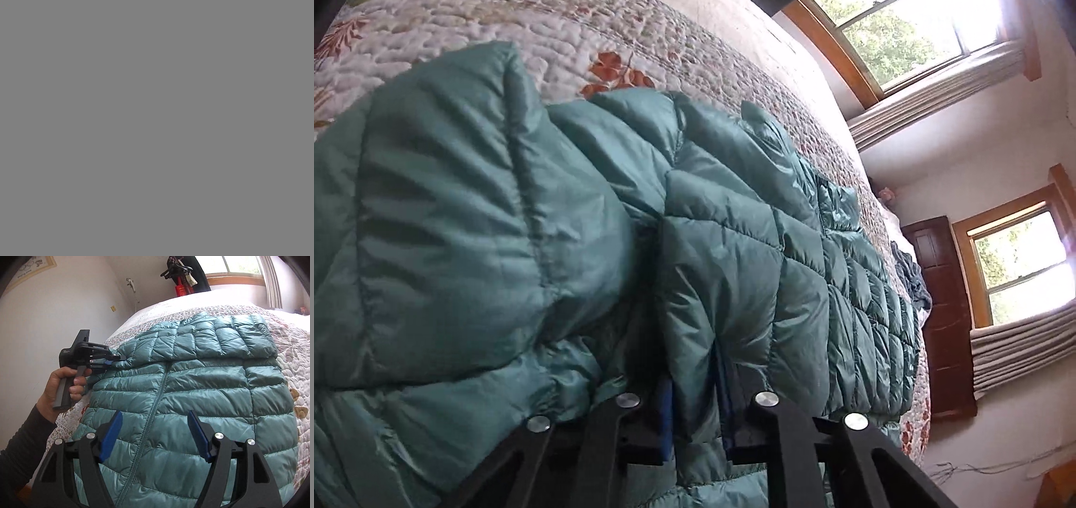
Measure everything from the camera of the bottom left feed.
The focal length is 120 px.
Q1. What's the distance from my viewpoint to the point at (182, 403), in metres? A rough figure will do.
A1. about 0.17 m

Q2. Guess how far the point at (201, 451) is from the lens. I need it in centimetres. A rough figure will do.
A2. about 7 cm

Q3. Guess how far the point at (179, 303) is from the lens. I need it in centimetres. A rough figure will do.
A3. about 66 cm

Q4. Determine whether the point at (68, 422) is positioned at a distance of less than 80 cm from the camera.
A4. yep

